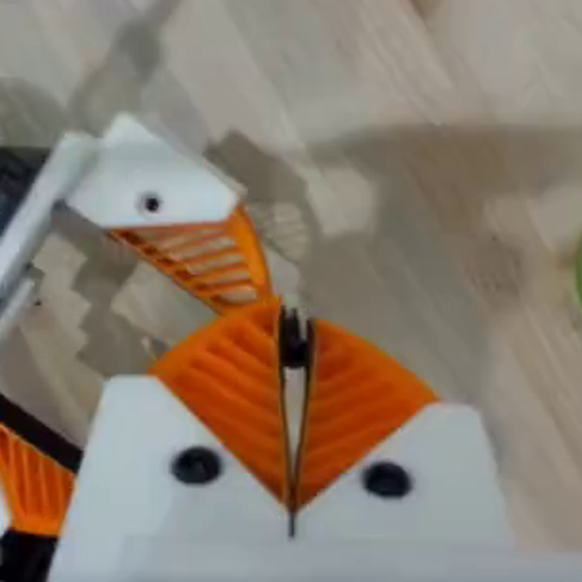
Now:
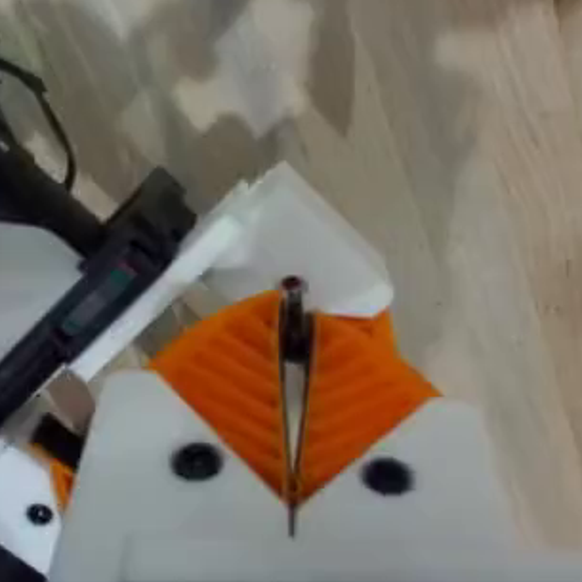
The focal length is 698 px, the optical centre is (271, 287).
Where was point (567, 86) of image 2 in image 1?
[445, 74]
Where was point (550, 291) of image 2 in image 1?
[483, 266]
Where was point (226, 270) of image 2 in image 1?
[83, 189]
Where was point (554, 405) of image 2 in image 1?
[520, 386]
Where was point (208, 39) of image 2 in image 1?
[131, 92]
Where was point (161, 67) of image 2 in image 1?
[96, 124]
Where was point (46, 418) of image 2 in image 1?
out of view
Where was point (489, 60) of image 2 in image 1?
[370, 64]
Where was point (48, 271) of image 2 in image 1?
out of view
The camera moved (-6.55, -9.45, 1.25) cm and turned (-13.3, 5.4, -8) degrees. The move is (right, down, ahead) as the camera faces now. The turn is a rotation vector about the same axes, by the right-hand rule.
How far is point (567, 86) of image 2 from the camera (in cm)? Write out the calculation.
Same point in image 1: (445, 74)
Lens distortion: small
With the camera's turn undone = (445, 74) rotated by (13.3, -5.4, 8) degrees = (432, -87)
Shift in y = -87 - 86 = -173 px
Pixels from centre = -87 - 287 = -374 px
Depth = (focal length * move down - pixels from centre * move ahead) / shift = (698 * (-9.45) - (-374) * 1.25) / (-173) = (-6596.1 - (-467.5)) / (-173) = -6128.6 / (-173) = 35.4 cm
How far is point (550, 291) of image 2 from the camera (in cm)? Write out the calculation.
Same point in image 1: (483, 266)
Lens distortion: small
With the camera's turn undone = (483, 266) rotated by (13.3, -5.4, 8) degrees = (430, 129)
Shift in y = 129 - 291 = -162 px
Pixels from centre = 129 - 287 = -158 px
Depth = (focal length * move down - pixels from centre * move ahead) / shift = (698 * (-9.45) - (-158) * 1.25) / (-162) = (-6596.1 - (-197.5)) / (-162) = -6398.6 / (-162) = 39.5 cm
